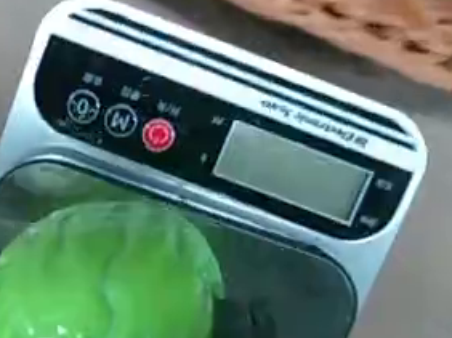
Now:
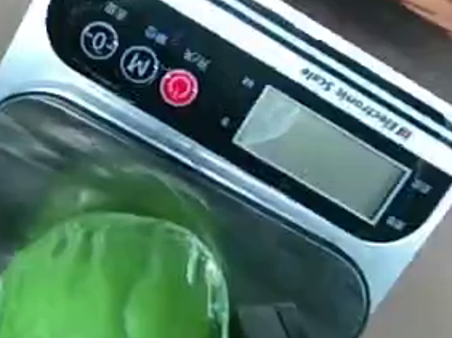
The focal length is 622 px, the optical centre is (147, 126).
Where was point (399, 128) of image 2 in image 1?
[356, 138]
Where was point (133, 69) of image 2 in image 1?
[116, 126]
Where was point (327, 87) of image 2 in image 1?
[286, 113]
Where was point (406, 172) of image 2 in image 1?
[369, 174]
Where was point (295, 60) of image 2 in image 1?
[255, 94]
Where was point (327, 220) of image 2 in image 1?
[307, 227]
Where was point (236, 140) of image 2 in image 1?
[215, 171]
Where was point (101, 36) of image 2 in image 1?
[84, 101]
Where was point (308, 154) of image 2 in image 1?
[280, 173]
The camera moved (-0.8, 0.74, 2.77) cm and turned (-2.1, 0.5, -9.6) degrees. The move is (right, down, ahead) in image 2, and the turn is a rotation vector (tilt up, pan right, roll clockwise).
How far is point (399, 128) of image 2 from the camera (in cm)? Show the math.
Same point in image 1: (356, 138)
Lens distortion: small
Corrected for the turn = (356, 138) rotated by (2.1, -0.5, 9.6) degrees = (347, 149)
Shift in x = 347 - 399 = -52 px
Pixels from centre = 347 - 147 = 200 px
Depth = (focal length * move right - pixels from centre * move ahead) / shift = (622 * (-0.8) - 200 * 2.77) / (-52) = (-497.6 - 554) / (-52) = -1051.6 / (-52) = 20.2 cm
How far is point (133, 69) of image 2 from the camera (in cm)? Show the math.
Same point in image 1: (116, 126)
Lens distortion: small
Corrected for the turn = (116, 126) rotated by (2.1, -0.5, 9.6) degrees = (113, 98)
Shift in y = 98 - 69 = 29 px
Pixels from centre = 98 - 126 = -28 px
Depth = (focal length * move down - pixels from centre * move ahead) / shift = (622 * 0.74 - (-28) * 2.77) / 29 = (460.28 - (-77.56)) / 29 = 537.84 / 29 = 18.5 cm
